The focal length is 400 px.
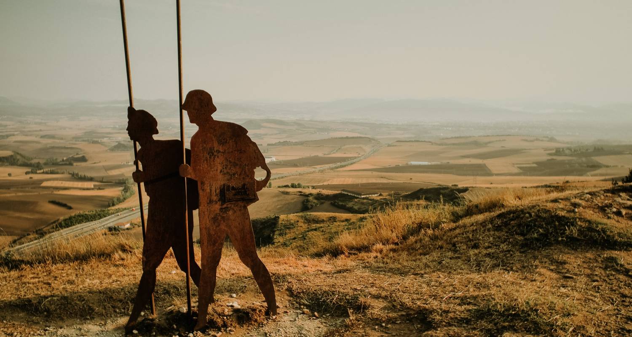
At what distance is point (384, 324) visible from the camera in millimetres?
4383

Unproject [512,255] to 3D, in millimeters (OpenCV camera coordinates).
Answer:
(3128, 1385, 6375)

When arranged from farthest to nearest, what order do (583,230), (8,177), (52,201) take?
(8,177) > (52,201) > (583,230)

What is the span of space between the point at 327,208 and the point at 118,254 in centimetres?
1974

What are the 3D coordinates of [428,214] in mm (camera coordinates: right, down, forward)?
(2545, 1036, 9078)

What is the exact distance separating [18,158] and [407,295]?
261 ft

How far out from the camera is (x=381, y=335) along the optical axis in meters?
4.18

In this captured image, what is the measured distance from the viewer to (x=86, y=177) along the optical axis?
5819cm

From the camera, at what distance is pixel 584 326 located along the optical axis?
155 inches

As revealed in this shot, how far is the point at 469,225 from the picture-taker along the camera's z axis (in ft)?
26.1

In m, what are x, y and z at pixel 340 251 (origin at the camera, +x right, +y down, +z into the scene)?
(0.48, 1.66, 7.99)

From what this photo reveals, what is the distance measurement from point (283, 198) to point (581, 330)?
96.8 ft

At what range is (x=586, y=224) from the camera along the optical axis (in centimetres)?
683

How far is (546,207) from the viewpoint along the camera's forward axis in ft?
25.0

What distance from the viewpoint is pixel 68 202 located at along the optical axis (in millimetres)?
40562

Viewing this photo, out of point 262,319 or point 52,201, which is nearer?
point 262,319

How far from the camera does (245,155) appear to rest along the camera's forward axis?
4.57 metres

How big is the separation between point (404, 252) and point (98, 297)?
4.92 metres

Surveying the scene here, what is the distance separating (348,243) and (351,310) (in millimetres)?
3365

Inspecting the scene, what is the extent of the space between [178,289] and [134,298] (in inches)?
22.8

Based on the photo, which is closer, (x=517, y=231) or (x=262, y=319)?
(x=262, y=319)

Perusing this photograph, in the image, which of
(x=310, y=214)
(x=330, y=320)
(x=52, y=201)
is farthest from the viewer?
(x=52, y=201)

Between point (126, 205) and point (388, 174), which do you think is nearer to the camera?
point (126, 205)
